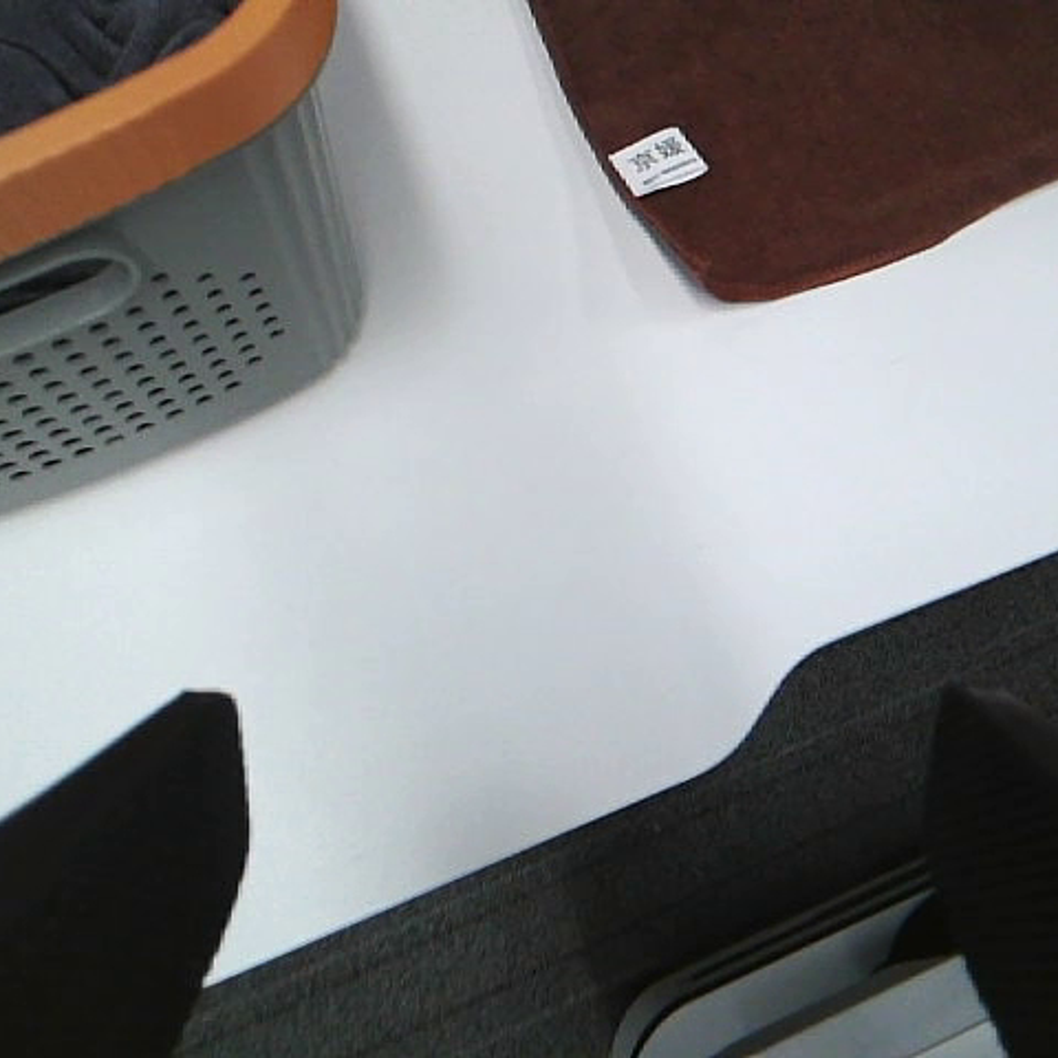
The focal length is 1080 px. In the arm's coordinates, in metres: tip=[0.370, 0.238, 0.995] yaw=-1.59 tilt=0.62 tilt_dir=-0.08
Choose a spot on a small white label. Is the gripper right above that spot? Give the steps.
Small white label: at (657, 164)
Going straight down, the gripper lands at: (532, 768)
Error right in the image ≈ 0.046 m
Error up in the image ≈ 0.239 m
Image right, in the arm's axes = (cos(yaw), sin(yaw)) = (cos(-1.59), sin(-1.59)) = (-0.019, -1.000)
Image up, in the arm's axes = (-sin(yaw), cos(yaw)) = (1.000, -0.019)
Move = error right × image right + error up × image up = 0.046 × (-0.019, -1.000) + 0.239 × (1.000, -0.019) = (0.238, -0.051) m
Target = tip + move = (0.370, 0.238) + (0.238, -0.051) = (0.608, 0.187) m
Length of the move = √(0.238² + (-0.051)²) = 0.243 m
Lined up (within 0.02 m)? 0.243 ≥ 0.02, so no
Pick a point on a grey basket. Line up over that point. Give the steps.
Grey basket: at (217, 303)
Going straight down, the gripper lands at: (532, 768)
Error right in the image ≈ -0.097 m
Error up in the image ≈ 0.130 m
Image right, in the arm's axes = (cos(yaw), sin(yaw)) = (cos(-1.59), sin(-1.59)) = (-0.019, -1.000)
Image up, in the arm's axes = (-sin(yaw), cos(yaw)) = (1.000, -0.019)
Move = error right × image right + error up × image up = -0.097 × (-0.019, -1.000) + 0.130 × (1.000, -0.019) = (0.132, 0.095) m
Target = tip + move = (0.370, 0.238) + (0.132, 0.095) = (0.502, 0.333) m
Length of the move = √(0.132² + 0.095²) = 0.163 m
Already lined up (within 0.02 m)? 0.163 ≥ 0.02, so no
